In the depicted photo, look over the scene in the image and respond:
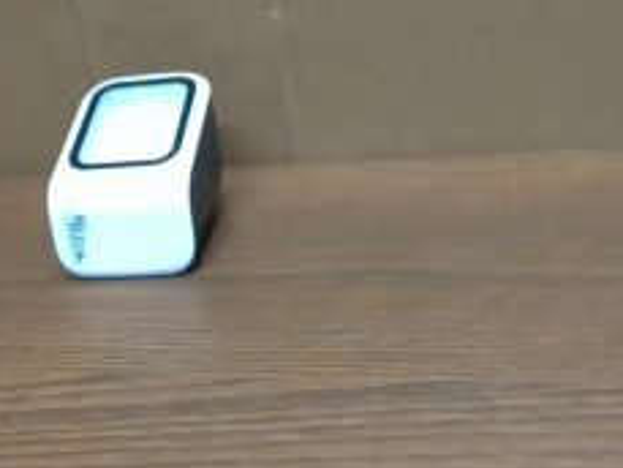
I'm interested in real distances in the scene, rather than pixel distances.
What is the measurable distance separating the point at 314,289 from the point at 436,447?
14.4cm

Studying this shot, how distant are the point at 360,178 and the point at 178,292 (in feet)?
0.570

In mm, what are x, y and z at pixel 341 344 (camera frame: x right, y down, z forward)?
(15, 55, 446)

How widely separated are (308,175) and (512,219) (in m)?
0.158

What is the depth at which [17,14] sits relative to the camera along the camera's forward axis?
64.9 centimetres

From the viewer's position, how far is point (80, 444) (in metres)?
0.401

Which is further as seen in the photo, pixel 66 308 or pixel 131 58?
pixel 131 58

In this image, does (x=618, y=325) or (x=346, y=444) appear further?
(x=618, y=325)

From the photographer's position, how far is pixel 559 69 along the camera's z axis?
0.589 metres

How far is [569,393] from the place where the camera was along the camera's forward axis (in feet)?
1.285

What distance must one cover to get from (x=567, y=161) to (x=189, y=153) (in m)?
0.257

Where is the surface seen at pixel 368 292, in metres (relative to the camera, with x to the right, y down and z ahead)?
(0.031, 0.031, 0.484)

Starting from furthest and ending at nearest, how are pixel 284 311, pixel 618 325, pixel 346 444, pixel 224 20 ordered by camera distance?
pixel 224 20
pixel 284 311
pixel 618 325
pixel 346 444

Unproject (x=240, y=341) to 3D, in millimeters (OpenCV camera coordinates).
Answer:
(-37, 55, 459)

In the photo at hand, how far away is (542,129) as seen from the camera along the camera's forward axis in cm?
61.1

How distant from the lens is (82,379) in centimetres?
44.6

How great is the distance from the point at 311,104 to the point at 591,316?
0.273 meters

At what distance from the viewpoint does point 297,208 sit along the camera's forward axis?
590 millimetres

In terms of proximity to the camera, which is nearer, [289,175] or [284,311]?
[284,311]

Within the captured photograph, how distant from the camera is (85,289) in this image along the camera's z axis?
0.527m

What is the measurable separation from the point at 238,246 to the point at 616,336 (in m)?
0.232

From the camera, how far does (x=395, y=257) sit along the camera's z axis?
1.698 ft

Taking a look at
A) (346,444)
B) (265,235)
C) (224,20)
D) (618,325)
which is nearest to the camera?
(346,444)
